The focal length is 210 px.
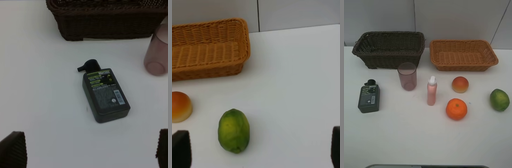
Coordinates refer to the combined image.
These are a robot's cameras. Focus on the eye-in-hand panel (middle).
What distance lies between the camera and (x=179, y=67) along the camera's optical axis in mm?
486

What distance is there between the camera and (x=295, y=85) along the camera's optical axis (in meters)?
0.51

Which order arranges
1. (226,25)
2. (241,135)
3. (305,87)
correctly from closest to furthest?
(241,135) < (305,87) < (226,25)

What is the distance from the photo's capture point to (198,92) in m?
0.52

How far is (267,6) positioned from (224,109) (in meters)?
0.34

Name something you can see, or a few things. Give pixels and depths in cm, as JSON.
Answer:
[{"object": "lime", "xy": [234, 130], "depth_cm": 36.8}]

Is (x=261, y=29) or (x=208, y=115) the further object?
(x=261, y=29)

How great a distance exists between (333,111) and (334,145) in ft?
1.17

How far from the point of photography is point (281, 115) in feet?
1.48

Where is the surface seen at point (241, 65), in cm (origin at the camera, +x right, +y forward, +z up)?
(-3.5, 51.9, 4.5)

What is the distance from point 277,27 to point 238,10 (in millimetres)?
134

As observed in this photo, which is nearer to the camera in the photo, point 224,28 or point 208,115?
point 208,115

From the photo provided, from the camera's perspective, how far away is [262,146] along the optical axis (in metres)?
0.40

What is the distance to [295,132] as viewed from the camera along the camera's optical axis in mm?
419

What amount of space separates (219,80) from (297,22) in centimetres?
31.7

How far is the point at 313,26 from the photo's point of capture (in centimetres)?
68.1

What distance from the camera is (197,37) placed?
2.071ft

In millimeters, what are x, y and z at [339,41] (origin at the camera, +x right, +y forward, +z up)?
(240, 615, 123)
